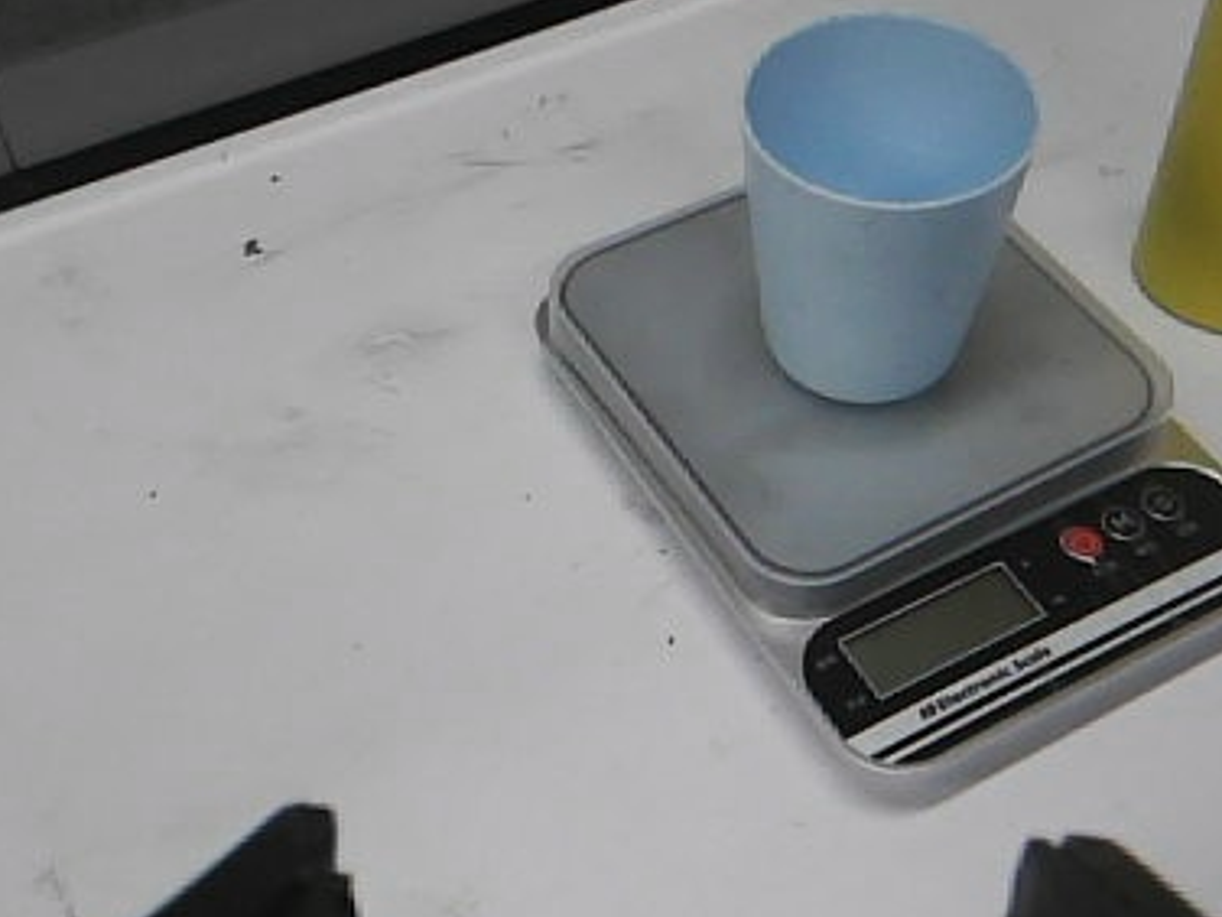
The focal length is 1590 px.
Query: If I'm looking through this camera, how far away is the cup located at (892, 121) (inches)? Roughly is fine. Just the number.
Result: 17
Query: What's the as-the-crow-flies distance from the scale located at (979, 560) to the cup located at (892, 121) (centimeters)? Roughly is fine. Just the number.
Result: 12
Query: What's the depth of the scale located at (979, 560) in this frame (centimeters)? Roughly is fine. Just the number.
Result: 44
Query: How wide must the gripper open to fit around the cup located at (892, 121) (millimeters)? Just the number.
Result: 66
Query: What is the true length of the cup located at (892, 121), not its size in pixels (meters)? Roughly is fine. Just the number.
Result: 0.10
